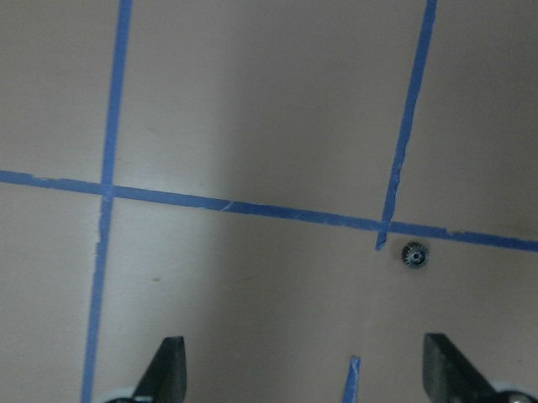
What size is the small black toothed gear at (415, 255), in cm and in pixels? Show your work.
True span ≈ 2.2 cm
Edges: (402, 249), (426, 260)
Span in pixels = √((426 − 402)² + (260 − 249)²) = 26 px
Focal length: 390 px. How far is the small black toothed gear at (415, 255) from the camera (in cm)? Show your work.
Depth = focal length × true span ÷ span in pixels = 390 × 2.2 ÷ 26 = 33.0 cm
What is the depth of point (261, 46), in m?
0.32
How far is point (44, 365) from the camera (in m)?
0.36
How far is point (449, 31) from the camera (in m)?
0.32
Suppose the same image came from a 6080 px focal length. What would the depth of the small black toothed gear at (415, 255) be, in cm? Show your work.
Depth = focal length × true span ÷ span in pixels = 6080 × 2.2 ÷ 26 = 514.5 cm
